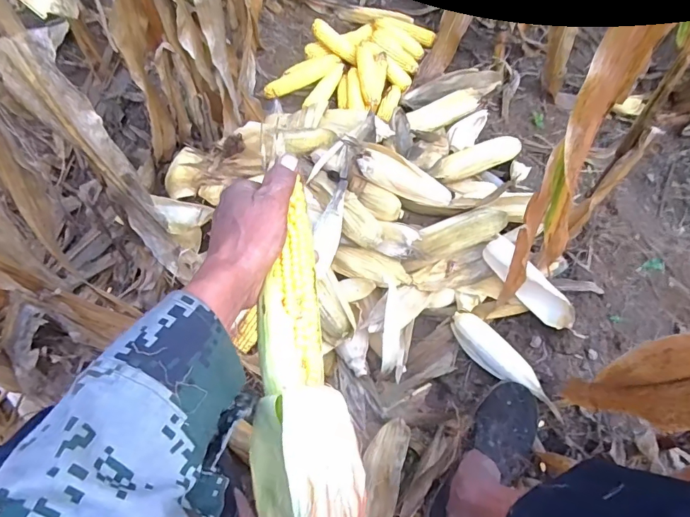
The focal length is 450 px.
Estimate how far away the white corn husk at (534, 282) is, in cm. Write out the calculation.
Edge pixels: (488, 243), (571, 327)
True size ≈ 22.4 cm
Apparent size = √((571 − 488)² + (327 − 243)²) = 118 px
Depth = focal length × true size ÷ apparent size = 450 × 22.4 ÷ 118 = 85.4 cm
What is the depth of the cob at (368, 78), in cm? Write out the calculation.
Edge pixels: (362, 42), (373, 105)
True size ≈ 17.2 cm
Apparent size = √((373 − 362)² + (105 − 42)²) = 64 px
Depth = focal length × true size ÷ apparent size = 450 × 17.2 ÷ 64 = 120.9 cm
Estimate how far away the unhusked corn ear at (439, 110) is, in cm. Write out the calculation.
Edge pixels: (409, 127), (480, 95)
True size ≈ 19.8 cm
Apparent size = √((480 − 409)² + (127 − 95)²) = 78 px
Depth = focal length × true size ÷ apparent size = 450 × 19.8 ÷ 78 = 114.2 cm
